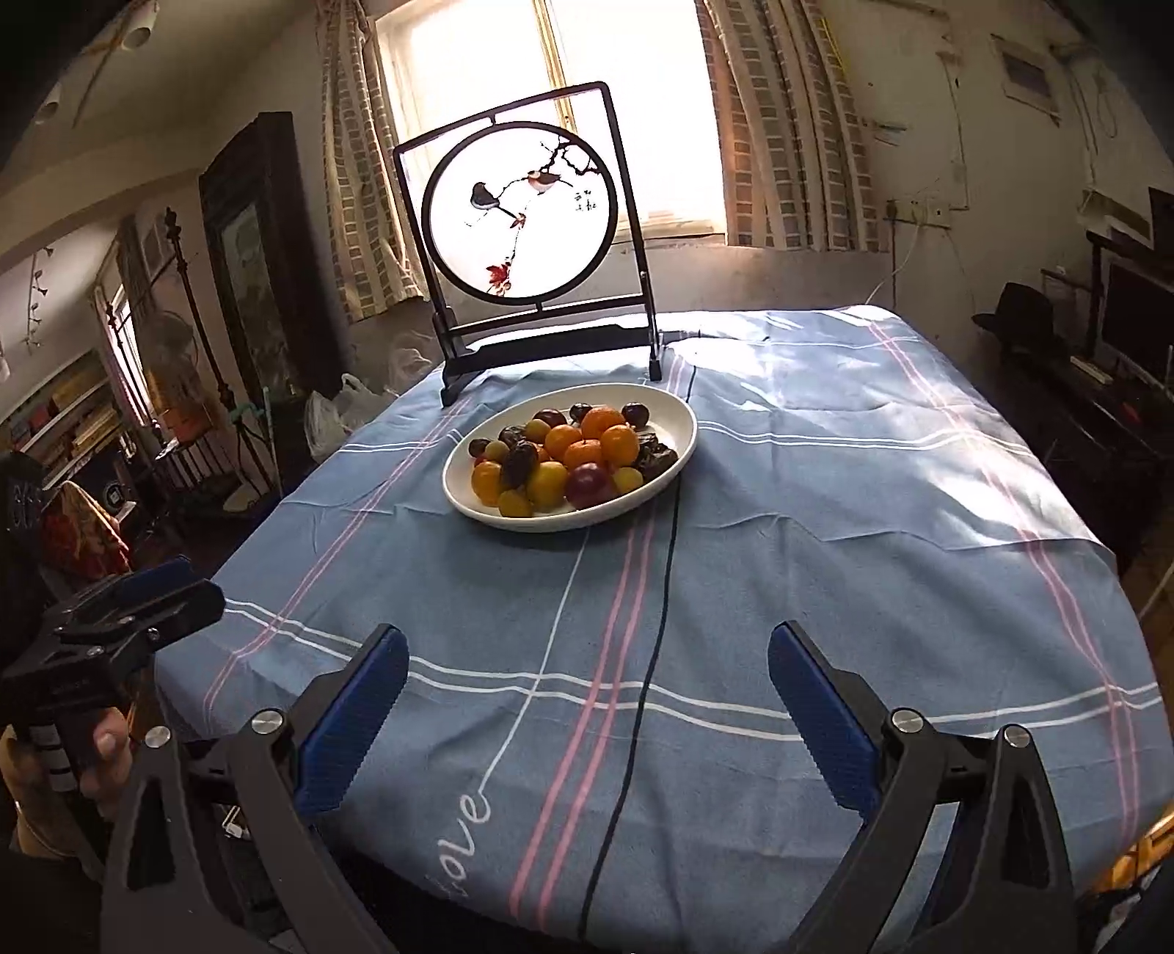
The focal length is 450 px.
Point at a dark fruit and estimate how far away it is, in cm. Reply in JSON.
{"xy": [588, 485], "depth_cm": 36.5}
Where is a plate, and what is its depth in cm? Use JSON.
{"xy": [674, 422], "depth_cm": 45.5}
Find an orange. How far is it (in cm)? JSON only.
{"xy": [621, 445], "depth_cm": 39.6}
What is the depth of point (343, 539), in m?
0.440
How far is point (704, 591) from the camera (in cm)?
29.2
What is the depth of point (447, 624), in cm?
31.7
